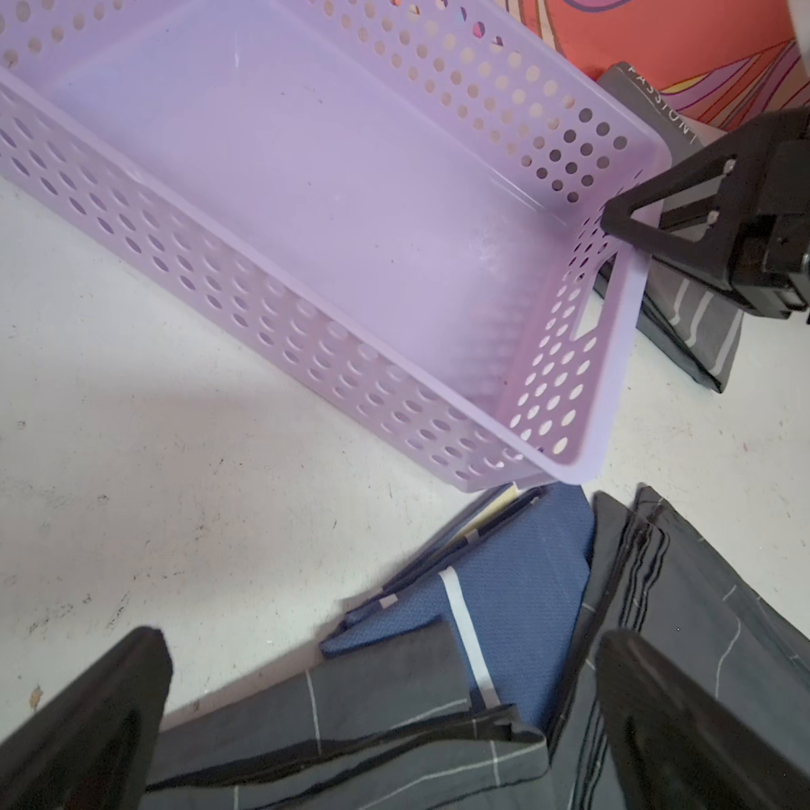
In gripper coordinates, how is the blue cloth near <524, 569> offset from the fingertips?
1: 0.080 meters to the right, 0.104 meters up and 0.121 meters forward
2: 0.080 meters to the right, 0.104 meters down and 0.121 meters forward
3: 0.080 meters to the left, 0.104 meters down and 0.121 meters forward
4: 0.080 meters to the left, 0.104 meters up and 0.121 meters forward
2

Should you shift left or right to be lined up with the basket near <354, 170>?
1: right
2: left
2

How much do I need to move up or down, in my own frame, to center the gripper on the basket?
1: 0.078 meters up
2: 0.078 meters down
1

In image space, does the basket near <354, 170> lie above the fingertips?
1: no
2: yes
2

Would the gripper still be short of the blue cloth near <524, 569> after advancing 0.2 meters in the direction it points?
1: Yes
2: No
2

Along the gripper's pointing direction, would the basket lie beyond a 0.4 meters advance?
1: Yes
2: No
2

